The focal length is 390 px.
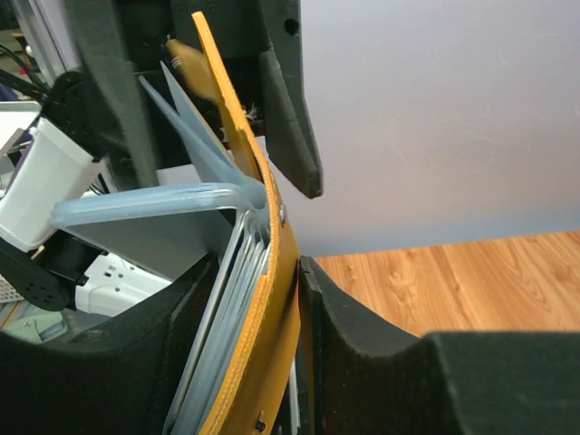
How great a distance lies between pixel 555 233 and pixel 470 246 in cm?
15.8

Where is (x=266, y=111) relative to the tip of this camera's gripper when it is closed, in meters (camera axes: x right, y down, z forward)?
(0.001, -0.070, 0.038)

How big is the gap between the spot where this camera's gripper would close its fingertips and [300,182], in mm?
39

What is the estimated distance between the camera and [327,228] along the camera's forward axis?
2.520 feet

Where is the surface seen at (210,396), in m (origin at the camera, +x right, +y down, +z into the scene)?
(-0.018, 0.041, 0.089)

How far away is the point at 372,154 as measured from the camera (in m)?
0.680

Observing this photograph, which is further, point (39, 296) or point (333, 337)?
point (39, 296)

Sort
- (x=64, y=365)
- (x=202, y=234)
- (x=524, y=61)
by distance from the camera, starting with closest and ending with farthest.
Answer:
1. (x=64, y=365)
2. (x=202, y=234)
3. (x=524, y=61)

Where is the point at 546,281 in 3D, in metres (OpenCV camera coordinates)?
(0.418, 0.104, 0.650)

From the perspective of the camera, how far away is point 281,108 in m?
0.166

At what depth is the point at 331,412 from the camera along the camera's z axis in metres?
0.073

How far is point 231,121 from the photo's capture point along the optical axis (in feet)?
0.419

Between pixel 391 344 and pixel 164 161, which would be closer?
pixel 391 344

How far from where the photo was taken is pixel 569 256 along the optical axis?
68.7 cm

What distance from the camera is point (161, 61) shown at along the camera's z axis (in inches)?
7.40

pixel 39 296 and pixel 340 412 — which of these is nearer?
pixel 340 412

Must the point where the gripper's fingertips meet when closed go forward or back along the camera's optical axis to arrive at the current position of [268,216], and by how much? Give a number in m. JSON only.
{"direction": "back", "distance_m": 0.038}

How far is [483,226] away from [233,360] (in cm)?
78.6

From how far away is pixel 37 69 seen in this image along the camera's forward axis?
1.879ft

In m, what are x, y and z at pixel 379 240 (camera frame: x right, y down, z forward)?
(0.178, 0.046, 0.787)

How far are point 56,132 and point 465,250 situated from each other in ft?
2.223

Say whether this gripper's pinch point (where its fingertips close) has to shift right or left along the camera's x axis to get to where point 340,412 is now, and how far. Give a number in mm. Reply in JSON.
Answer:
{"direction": "right", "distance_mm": 20}

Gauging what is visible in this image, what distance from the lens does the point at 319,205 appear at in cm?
73.7

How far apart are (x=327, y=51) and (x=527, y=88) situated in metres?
0.324

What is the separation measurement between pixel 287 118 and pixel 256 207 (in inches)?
2.46

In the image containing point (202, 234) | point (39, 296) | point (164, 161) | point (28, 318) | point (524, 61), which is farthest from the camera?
point (28, 318)

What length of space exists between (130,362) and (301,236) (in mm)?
717
